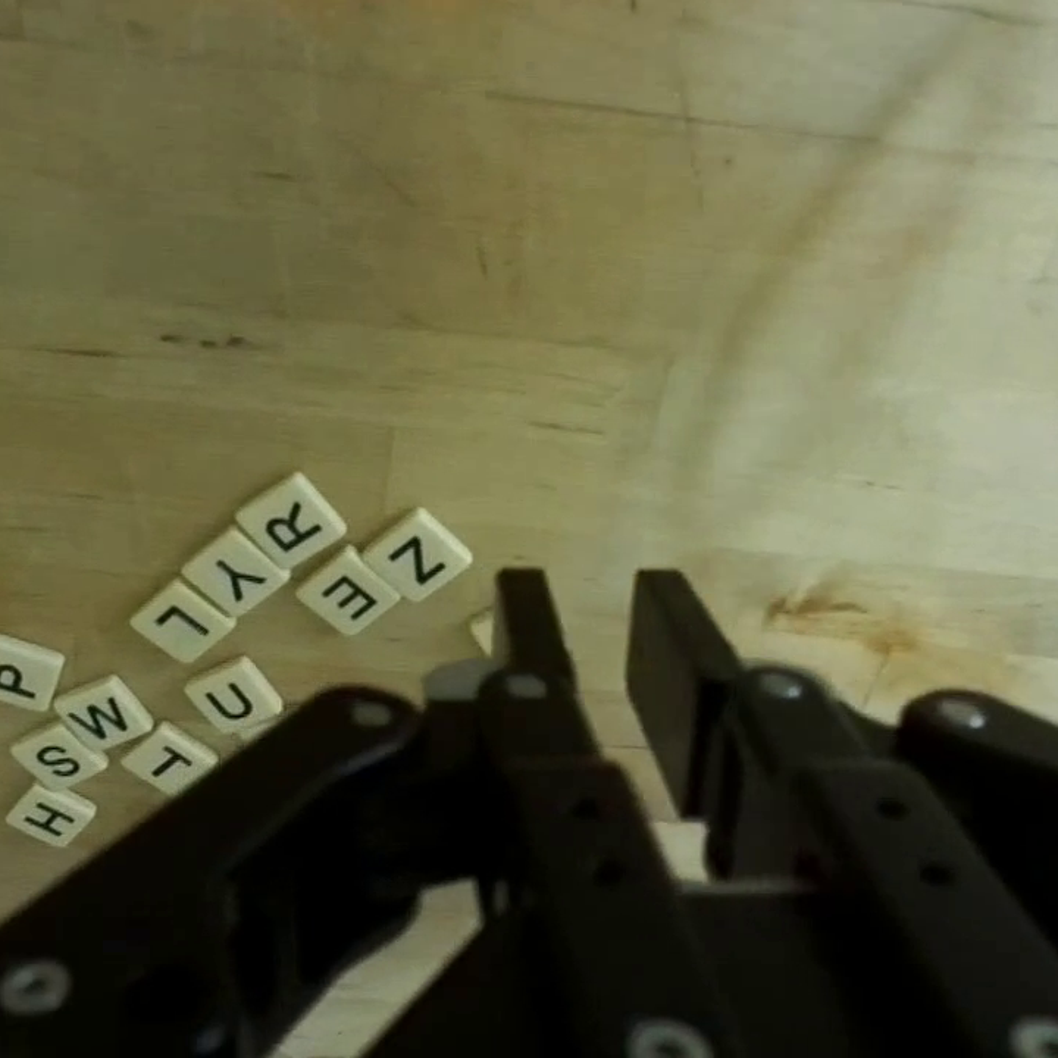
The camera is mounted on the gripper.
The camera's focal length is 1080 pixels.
The real-world width of one of the letter tiles is close to 2.0 cm.
